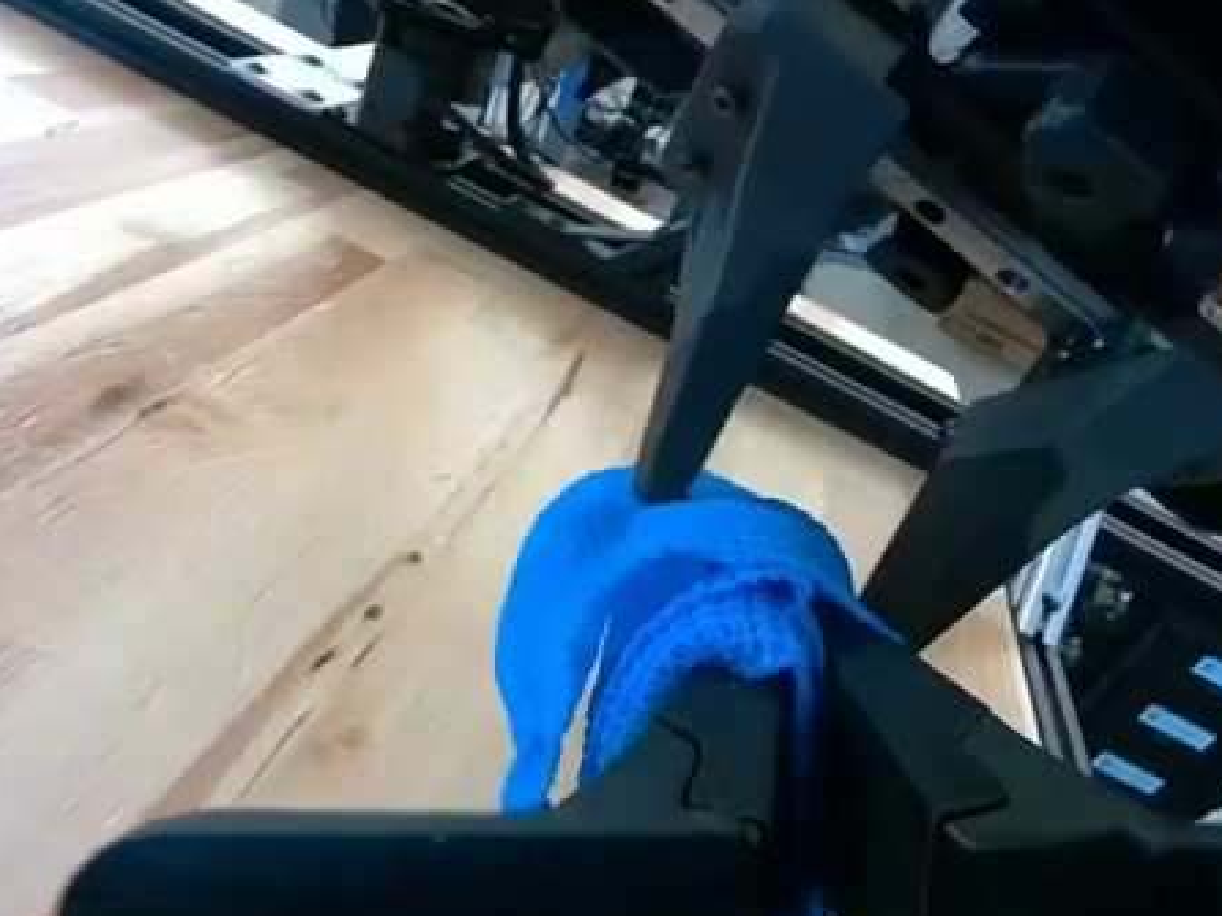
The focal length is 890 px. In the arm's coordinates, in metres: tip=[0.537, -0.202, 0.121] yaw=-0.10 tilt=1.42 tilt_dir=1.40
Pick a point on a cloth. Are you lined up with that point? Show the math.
Cloth: at (671, 589)
Going straight down, the gripper lands at: (779, 643)
Offset right in the image ≈ -0.017 m
Offset up in the image ≈ -0.006 m, ignoring height (the point only appears above the landing spot because of the viewpoint)
Image right, in the arm's axes = (cos(yaw), sin(yaw)) = (cos(-0.10), sin(-0.10)) = (0.995, -0.100)
Image up, in the arm's axes = (-sin(yaw), cos(yaw)) = (0.100, 0.995)
Move = offset right × image right + offset up × image up = -0.017 × (0.995, -0.100) + (-0.006) × (0.100, 0.995) = (-0.018, -0.004) m
New position = tip + move = (0.537, -0.202) + (-0.018, -0.004) = (0.519, -0.206) m
Length of the move = √((-0.018)² + (-0.004)²) = 0.018 m
Lined up (within 0.02 m)? 0.018 < 0.02, so yes
